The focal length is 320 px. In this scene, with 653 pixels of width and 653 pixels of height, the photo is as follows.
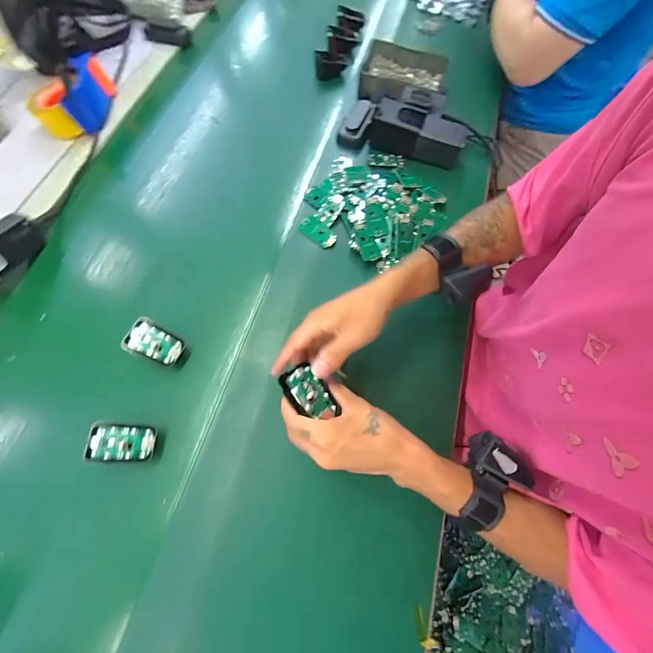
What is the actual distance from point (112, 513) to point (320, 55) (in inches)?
37.32

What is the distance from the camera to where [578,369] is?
0.871ft

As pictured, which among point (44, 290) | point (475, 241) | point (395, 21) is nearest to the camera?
point (475, 241)

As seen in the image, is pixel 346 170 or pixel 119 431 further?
pixel 346 170

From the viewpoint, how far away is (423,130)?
0.54 meters

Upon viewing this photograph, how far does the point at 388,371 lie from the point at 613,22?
69.7 centimetres

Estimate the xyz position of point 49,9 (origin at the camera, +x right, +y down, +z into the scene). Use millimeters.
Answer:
(-585, -668, 679)

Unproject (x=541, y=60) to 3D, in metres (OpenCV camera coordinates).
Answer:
(0.396, -0.489, 0.593)

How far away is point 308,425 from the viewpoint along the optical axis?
31.7 cm

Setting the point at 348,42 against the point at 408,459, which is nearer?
the point at 408,459

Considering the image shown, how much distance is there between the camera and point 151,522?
575mm

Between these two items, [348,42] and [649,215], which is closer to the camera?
[649,215]

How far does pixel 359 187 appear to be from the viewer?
0.53 meters

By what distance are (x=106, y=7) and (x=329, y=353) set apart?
986 millimetres

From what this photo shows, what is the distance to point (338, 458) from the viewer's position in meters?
0.31

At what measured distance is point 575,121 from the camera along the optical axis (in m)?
0.73

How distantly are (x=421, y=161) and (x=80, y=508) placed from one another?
858mm

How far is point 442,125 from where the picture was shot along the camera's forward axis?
0.57 meters

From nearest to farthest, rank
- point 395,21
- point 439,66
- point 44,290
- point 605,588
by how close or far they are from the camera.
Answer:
point 605,588 < point 44,290 < point 439,66 < point 395,21

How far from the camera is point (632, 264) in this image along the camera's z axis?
0.22 m

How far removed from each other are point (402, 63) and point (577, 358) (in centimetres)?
68.8

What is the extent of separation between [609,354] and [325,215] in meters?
0.41

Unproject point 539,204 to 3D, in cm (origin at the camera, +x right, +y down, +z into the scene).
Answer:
(22.7, -13.1, 34.4)
